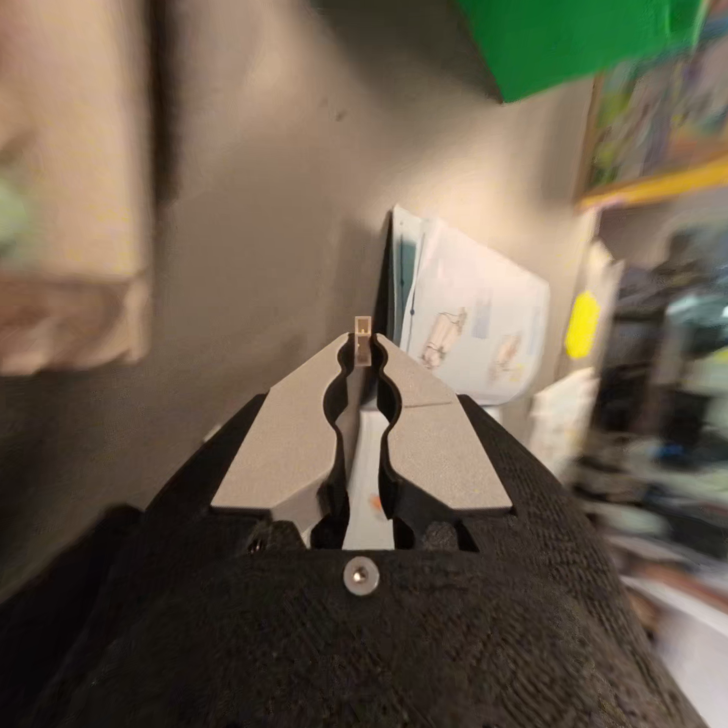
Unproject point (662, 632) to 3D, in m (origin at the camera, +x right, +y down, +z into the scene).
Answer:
(1.627, 1.462, 1.664)

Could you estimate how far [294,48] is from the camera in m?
0.132

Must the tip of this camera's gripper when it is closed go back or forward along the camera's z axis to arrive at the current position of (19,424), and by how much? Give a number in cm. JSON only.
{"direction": "back", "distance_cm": 6.0}

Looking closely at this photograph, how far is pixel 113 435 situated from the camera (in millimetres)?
109

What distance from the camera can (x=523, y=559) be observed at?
0.056m

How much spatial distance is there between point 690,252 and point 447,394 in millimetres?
6008

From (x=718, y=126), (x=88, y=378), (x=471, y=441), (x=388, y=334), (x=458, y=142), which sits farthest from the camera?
(x=718, y=126)

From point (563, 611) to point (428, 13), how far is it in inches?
10.73

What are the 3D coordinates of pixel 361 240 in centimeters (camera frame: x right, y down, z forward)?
(-0.1, -6.8, 16.7)

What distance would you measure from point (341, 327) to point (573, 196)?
353 mm

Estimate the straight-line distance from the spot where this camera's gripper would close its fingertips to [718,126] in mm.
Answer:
387

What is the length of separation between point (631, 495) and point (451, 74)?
7.580ft

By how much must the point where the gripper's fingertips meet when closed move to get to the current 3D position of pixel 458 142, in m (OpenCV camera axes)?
(0.064, -0.137, 0.054)

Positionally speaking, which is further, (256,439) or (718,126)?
(718,126)

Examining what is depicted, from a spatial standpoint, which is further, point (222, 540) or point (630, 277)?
point (630, 277)

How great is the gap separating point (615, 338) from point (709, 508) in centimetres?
309.5

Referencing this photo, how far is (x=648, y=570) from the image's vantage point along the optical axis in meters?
3.475

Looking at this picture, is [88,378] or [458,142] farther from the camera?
[458,142]

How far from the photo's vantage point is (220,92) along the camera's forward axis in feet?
0.381

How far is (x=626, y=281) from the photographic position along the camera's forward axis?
6.353 feet

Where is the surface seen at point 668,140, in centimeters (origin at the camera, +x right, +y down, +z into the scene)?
(29.1, -21.4, 29.2)

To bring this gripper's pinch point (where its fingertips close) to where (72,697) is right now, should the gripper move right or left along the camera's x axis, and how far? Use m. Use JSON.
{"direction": "left", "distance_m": 0.039}

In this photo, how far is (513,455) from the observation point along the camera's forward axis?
76 mm

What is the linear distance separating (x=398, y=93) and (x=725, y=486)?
5.921 meters

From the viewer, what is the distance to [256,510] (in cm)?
6.4

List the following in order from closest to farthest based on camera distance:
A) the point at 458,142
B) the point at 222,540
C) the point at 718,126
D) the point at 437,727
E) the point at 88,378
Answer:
the point at 437,727 < the point at 222,540 < the point at 88,378 < the point at 458,142 < the point at 718,126

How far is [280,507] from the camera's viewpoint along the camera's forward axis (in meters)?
0.064
